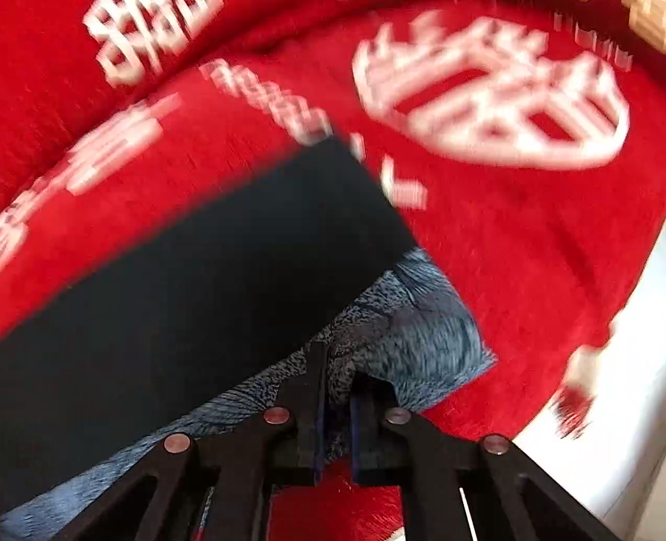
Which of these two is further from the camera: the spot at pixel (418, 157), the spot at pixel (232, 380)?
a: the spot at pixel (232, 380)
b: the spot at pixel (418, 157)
b
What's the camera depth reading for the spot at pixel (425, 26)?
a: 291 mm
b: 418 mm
a
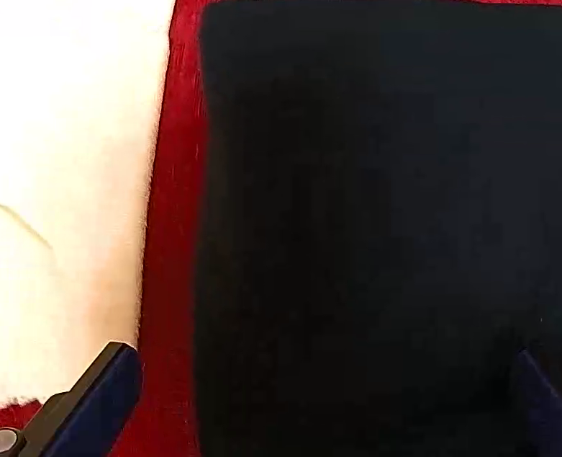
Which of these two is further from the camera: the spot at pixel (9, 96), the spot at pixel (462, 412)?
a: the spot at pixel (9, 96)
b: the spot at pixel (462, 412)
a
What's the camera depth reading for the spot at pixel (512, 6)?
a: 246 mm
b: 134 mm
b
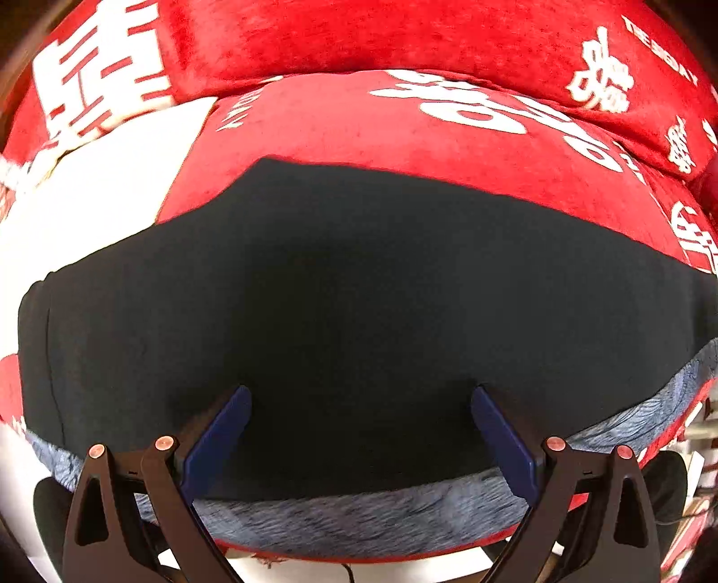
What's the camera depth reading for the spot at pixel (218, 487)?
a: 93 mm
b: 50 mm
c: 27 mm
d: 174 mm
a
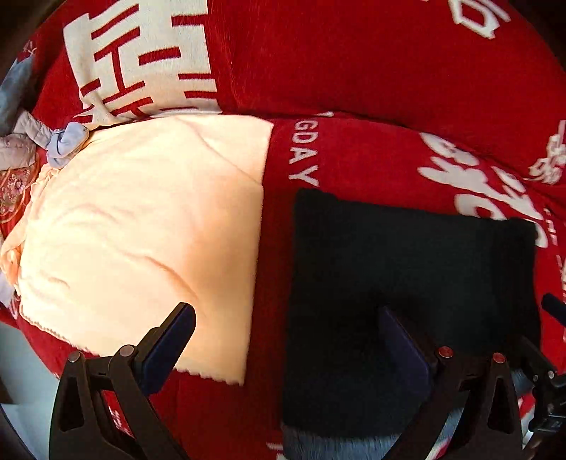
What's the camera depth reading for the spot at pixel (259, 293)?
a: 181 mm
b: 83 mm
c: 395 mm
a
